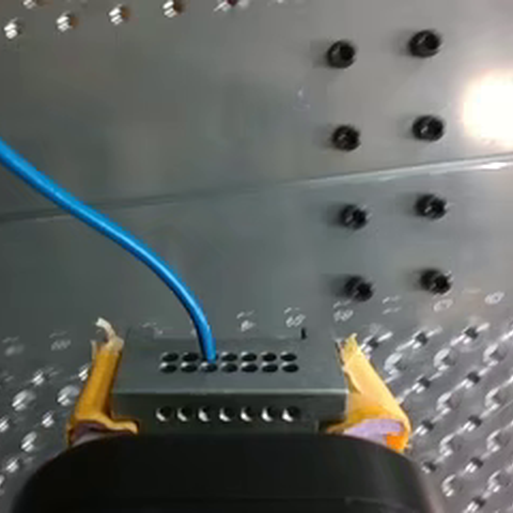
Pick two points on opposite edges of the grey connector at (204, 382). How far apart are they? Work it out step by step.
Physical size ≈ 4.0 cm
Opposite edges: (117, 378), (345, 390)
Size in the image = √((345 − 117)² + (390 − 378)²) = 228 px
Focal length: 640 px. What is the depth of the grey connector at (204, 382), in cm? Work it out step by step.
Depth = focal length × physical size ÷ size in the image = 640 × 4.0 ÷ 228 = 11.2 cm
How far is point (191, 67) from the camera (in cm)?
24.1
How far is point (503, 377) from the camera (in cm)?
26.9
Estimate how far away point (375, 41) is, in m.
0.24
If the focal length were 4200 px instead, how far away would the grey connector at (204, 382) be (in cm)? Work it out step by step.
Depth = focal length × physical size ÷ size in the image = 4200 × 4.0 ÷ 228 = 73.7 cm
